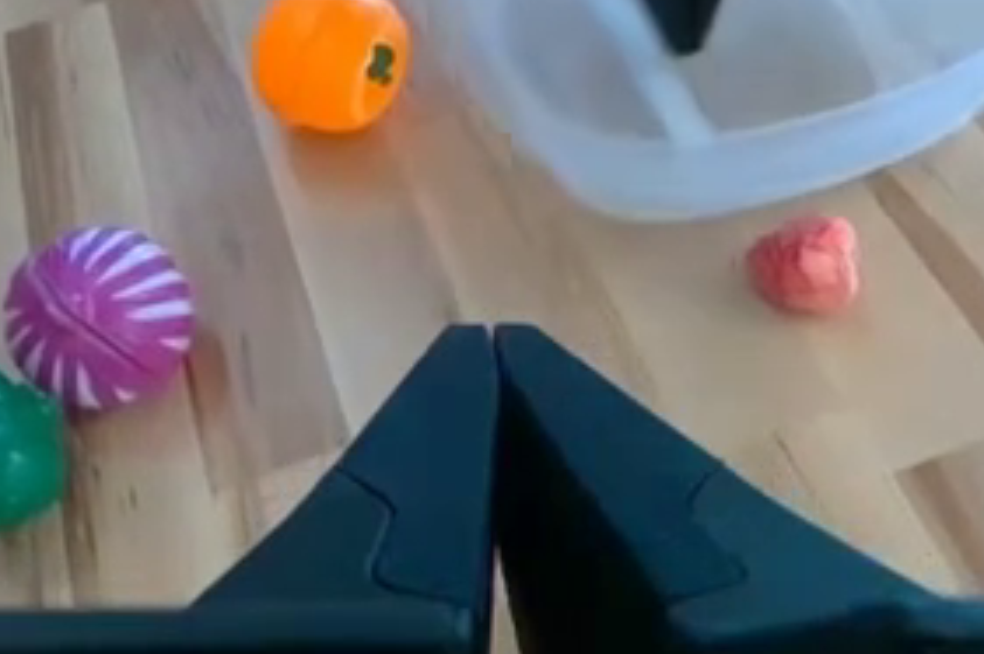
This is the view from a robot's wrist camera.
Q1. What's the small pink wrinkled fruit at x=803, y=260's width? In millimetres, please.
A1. 30 millimetres

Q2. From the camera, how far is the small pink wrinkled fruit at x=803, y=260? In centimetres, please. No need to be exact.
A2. 33 centimetres

